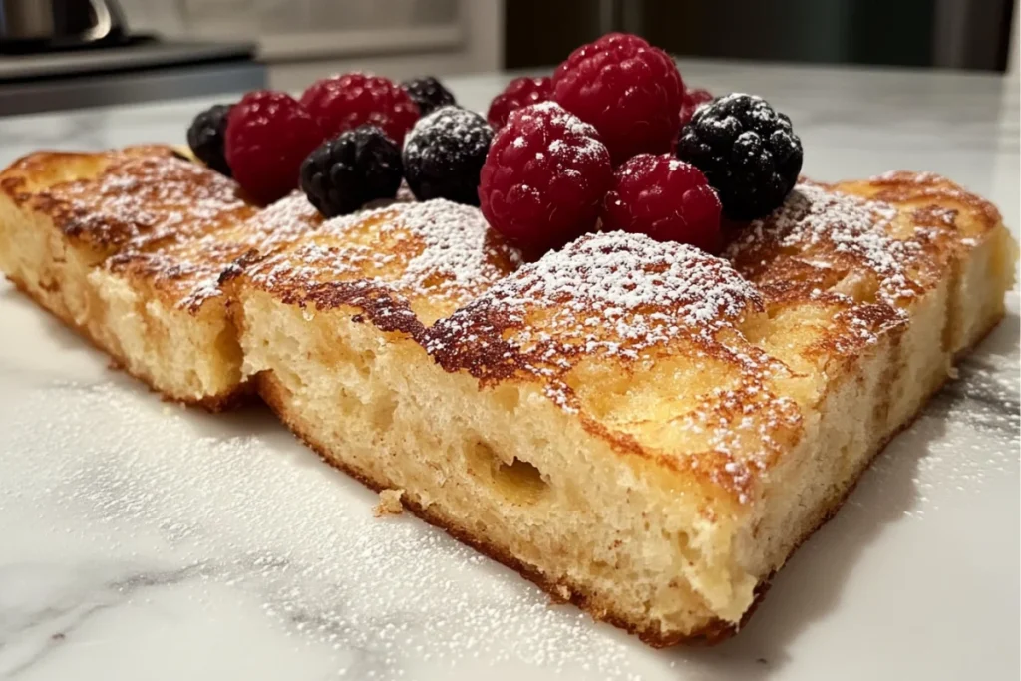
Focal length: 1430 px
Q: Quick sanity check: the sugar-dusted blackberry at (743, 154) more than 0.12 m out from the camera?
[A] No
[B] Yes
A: B
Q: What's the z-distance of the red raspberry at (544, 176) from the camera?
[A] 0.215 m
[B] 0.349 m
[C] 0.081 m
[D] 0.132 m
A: A
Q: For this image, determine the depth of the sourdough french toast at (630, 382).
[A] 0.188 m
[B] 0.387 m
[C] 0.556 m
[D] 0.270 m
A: A
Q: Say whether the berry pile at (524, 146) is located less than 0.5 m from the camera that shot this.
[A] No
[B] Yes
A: B
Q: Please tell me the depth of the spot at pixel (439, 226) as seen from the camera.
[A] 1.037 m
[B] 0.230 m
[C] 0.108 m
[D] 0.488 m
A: B
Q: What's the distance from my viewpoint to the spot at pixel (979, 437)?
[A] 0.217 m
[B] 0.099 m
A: A
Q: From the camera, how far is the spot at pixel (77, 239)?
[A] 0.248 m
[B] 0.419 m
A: A
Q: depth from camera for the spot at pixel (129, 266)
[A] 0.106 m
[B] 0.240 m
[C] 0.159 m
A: B
